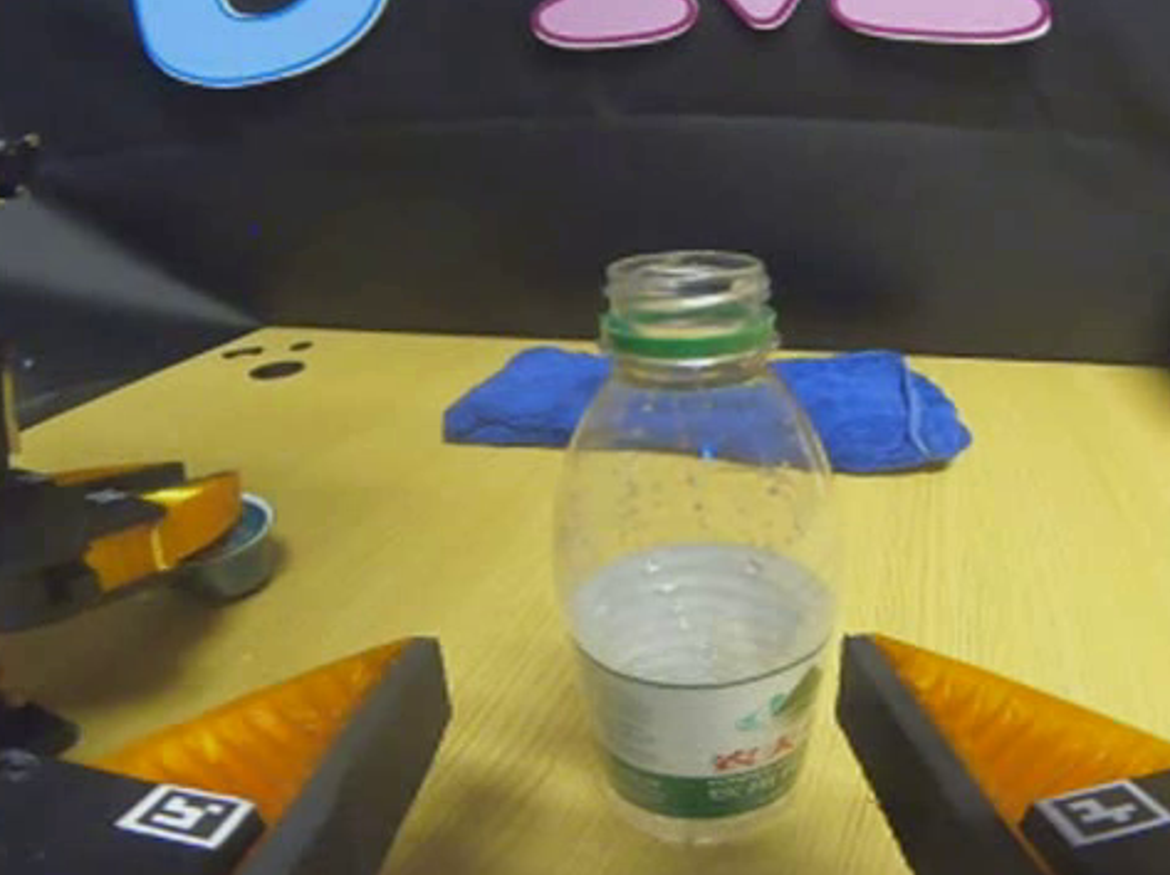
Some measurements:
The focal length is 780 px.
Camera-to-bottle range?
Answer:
0.145m
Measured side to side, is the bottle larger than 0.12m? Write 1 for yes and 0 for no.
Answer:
0
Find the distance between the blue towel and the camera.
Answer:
0.509m
